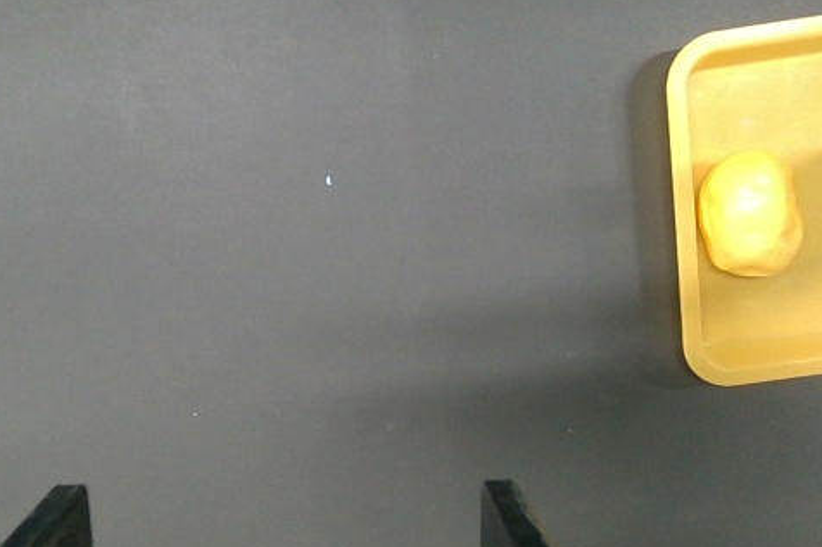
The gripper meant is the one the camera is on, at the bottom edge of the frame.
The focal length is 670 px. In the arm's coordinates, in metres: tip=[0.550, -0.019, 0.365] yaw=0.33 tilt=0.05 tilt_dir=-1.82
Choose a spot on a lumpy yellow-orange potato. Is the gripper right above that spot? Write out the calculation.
Lumpy yellow-orange potato: at (748, 214)
Spot straight below the gripper: (330, 291)
Gap right in the image: about 0.292 m
Gap up in the image: about 0.057 m
Image right, in the arm's axes = (cos(yaw), sin(yaw)) = (cos(0.33), sin(0.33)) = (0.946, 0.324)
Image up, in the arm's axes = (-sin(yaw), cos(yaw)) = (-0.324, 0.946)
Move = gap right * image right + gap up * image up = 0.292 * (0.946, 0.324) + 0.057 * (-0.324, 0.946) = (0.258, 0.149) m
Goal = tip + move = (0.550, -0.019) + (0.258, 0.149) = (0.808, 0.130) m
Distance to move = sqrt(0.258^2 + 0.149^2) = 0.298 m
Lined up (within 0.02 m)? 0.298 >= 0.02, so no
